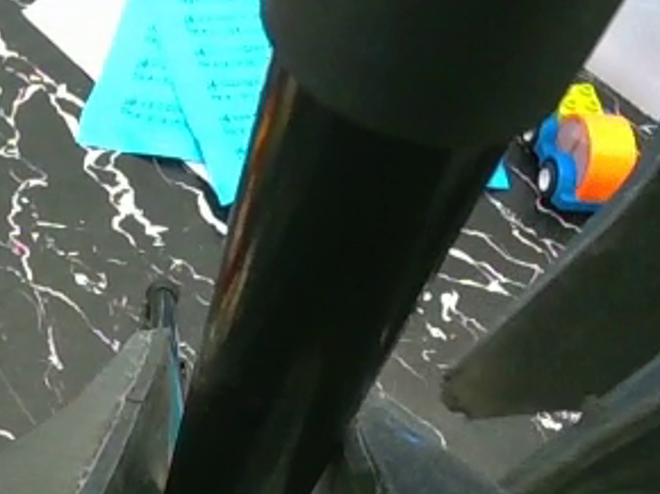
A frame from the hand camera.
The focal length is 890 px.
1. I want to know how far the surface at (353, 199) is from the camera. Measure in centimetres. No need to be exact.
approx. 8 cm
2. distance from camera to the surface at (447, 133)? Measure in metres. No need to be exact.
approx. 0.07 m
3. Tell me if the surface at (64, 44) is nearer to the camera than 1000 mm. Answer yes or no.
yes
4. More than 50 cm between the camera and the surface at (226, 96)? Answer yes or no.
yes
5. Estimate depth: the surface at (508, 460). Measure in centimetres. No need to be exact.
approx. 49 cm
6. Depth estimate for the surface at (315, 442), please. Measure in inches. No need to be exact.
approx. 4 in
